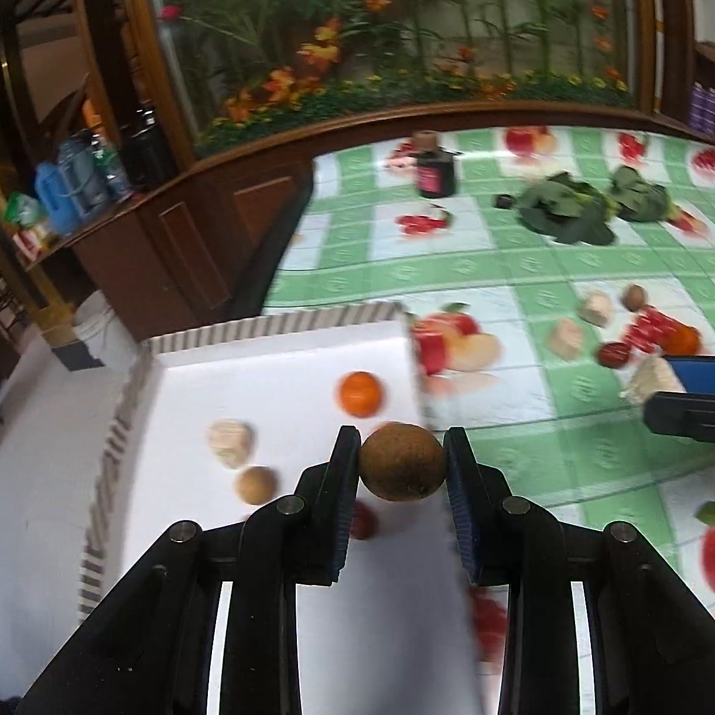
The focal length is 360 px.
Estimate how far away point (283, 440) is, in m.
0.230
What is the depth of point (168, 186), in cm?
99.4
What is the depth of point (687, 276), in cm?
30.0
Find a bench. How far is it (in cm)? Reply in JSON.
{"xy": [523, 298], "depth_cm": 30.6}
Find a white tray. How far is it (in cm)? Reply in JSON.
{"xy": [288, 358], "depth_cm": 27.9}
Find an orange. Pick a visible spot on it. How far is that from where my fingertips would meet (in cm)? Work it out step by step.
Where the fingertips would meet: at (399, 447), depth ≈ 13.1 cm
Orange: at (361, 392), depth ≈ 22.9 cm
Forward = object depth - fingertip depth = 22.9 - 13.1 = 9.8 cm
Right of the fingertips ≈ -2.5 cm
Down from the fingertips ≈ -1.0 cm
Straight-line distance = √(forward² + right² + down²) = √(9.8² + (-2.5)² + (-1.0)²) = 10.2 cm
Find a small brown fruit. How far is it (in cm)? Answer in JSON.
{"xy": [254, 482], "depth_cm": 19.0}
